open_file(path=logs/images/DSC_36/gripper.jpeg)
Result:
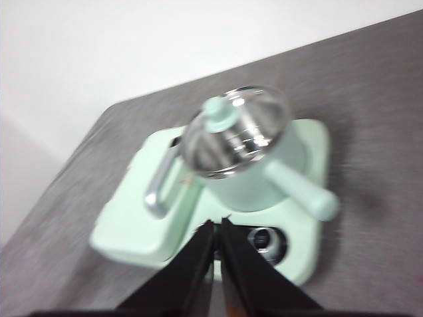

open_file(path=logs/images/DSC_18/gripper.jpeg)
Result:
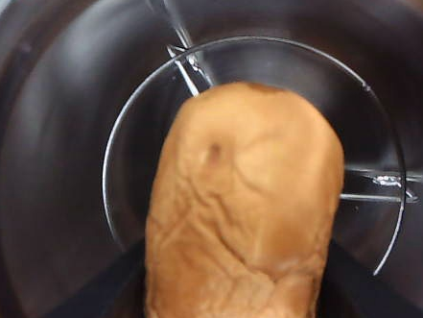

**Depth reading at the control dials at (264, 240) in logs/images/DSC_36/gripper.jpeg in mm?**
340 mm.

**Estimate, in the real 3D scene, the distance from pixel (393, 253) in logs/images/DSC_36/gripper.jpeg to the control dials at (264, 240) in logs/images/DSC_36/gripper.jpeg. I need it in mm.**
143 mm.

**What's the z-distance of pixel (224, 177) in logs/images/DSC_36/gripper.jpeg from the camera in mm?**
346 mm.

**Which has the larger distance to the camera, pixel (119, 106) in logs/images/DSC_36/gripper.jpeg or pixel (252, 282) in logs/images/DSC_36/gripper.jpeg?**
Pixel (119, 106) in logs/images/DSC_36/gripper.jpeg.

